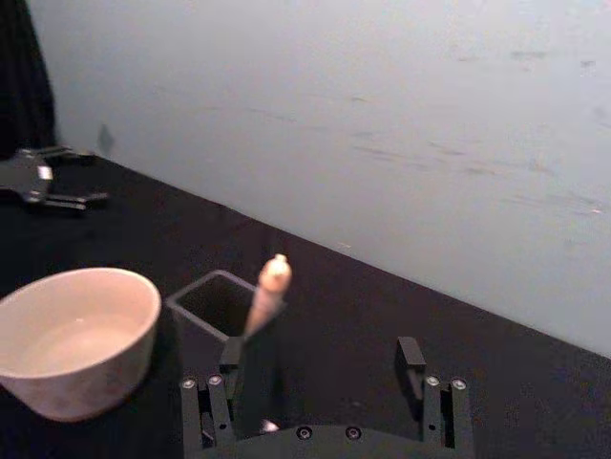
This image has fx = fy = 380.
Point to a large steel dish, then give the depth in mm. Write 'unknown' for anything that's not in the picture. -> unknown
